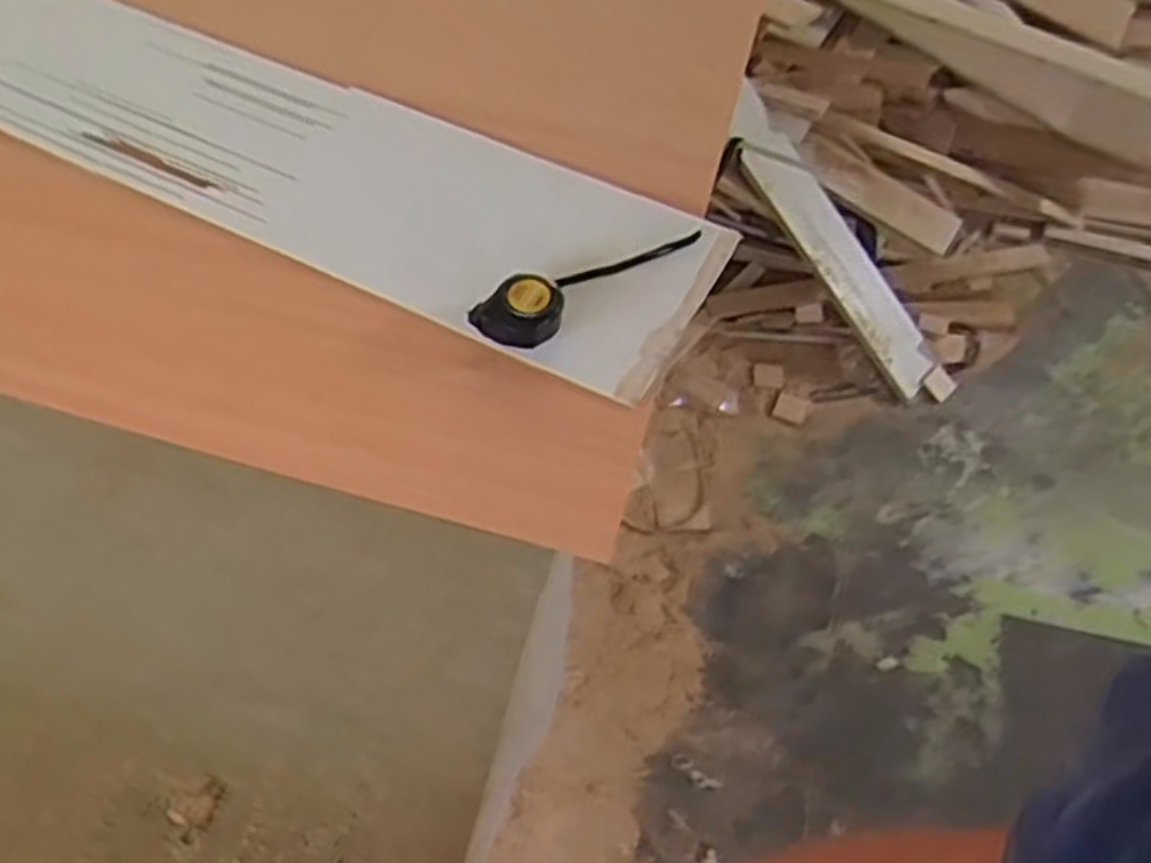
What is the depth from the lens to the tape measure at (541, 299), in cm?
82.7
